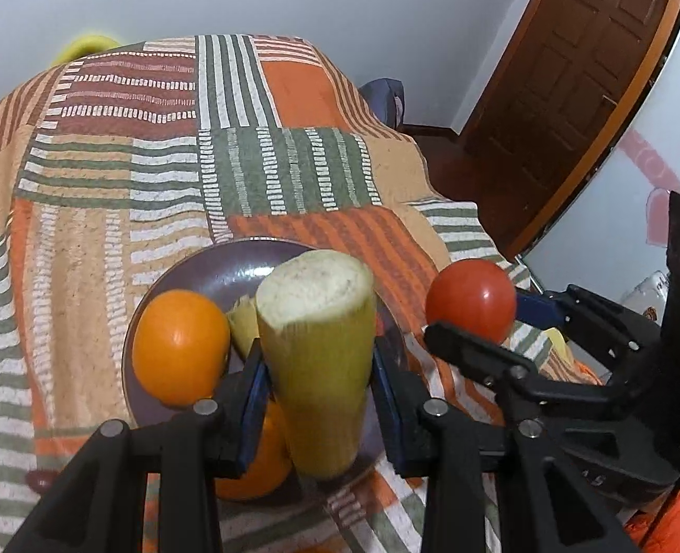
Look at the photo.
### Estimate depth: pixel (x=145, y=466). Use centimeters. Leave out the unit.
6

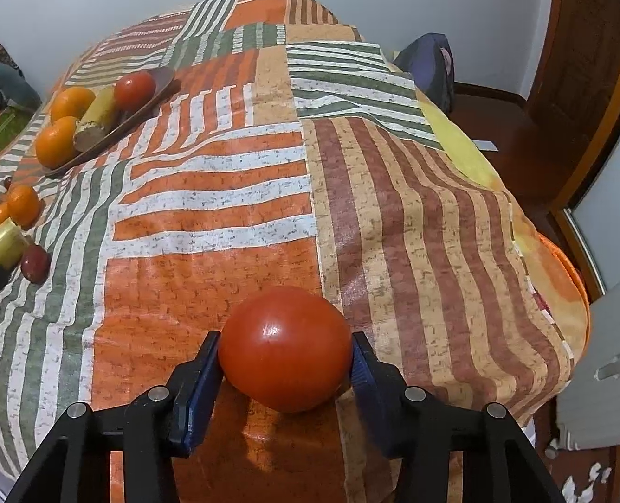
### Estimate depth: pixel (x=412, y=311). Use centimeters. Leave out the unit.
13

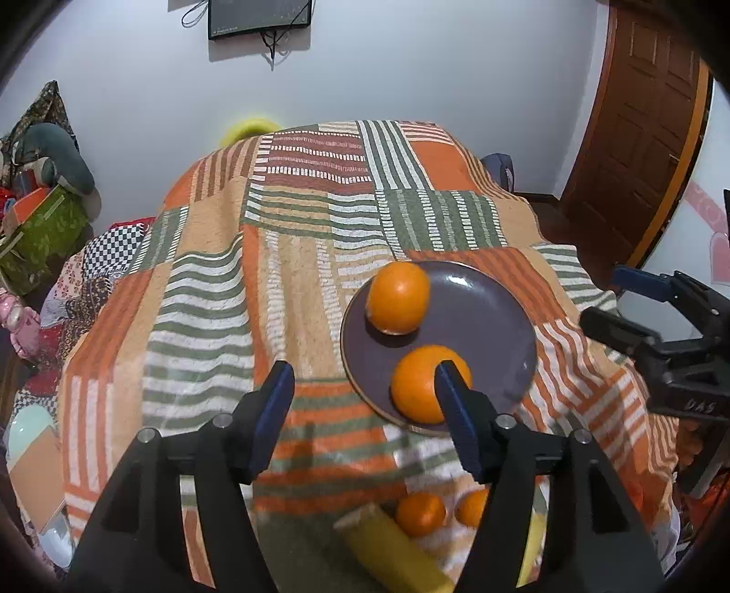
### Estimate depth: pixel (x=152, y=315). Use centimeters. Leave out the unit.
24

